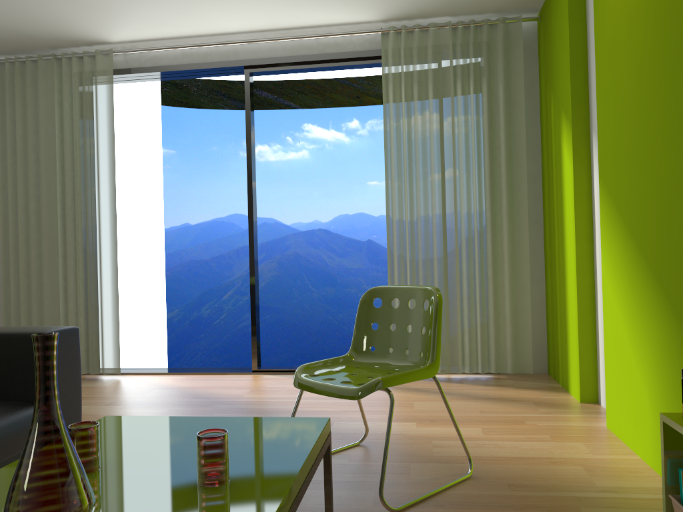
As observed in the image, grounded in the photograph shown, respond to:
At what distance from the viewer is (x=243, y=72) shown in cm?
482

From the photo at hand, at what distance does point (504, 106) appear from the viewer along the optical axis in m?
4.25

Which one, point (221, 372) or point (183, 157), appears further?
point (183, 157)

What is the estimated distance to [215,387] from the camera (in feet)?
13.8

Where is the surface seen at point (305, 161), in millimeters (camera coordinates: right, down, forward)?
(-655, -1733, 10859)

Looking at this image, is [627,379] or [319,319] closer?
[627,379]

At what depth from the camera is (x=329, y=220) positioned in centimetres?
1083

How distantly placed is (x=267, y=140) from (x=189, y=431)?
9.42 metres

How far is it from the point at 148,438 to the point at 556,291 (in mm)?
3009

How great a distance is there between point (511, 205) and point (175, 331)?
299 inches

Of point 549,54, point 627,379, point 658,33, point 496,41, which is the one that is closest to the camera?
point 658,33

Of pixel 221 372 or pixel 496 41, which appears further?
pixel 221 372

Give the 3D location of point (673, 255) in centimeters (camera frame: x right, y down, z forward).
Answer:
(119, 0, 212)

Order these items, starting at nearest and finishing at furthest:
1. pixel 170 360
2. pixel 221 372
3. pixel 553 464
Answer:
pixel 553 464 < pixel 221 372 < pixel 170 360

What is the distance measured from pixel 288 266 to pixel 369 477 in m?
8.56

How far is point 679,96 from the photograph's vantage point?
204 centimetres

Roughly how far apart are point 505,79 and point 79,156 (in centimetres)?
334

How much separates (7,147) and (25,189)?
14.2 inches

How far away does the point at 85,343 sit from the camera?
4717mm

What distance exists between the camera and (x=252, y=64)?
183 inches

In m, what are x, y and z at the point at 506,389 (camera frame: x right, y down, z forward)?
(1.08, 0.87, 3.89)

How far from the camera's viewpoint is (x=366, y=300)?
2678 mm

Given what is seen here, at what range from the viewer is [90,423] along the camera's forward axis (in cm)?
158
